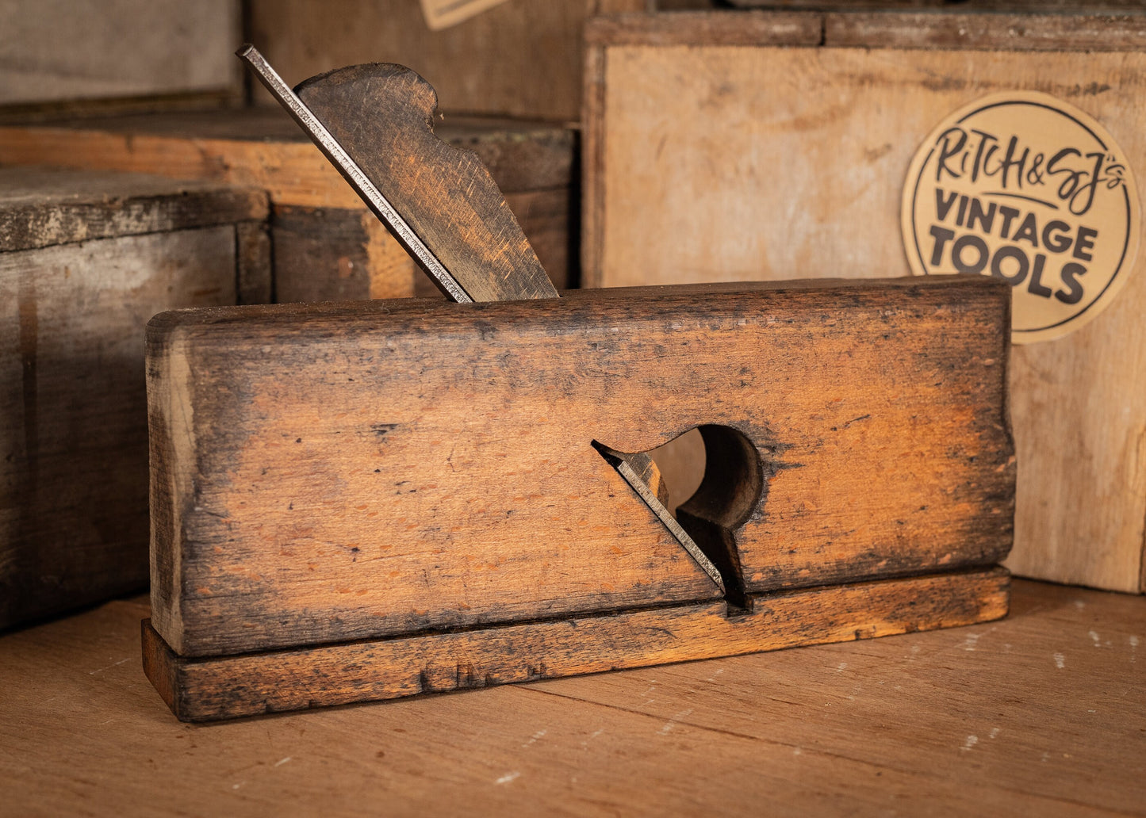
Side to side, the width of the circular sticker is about 3 inches.
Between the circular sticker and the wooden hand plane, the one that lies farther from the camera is the circular sticker.
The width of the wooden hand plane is 9 inches.
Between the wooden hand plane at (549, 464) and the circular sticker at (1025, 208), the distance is 8 inches.
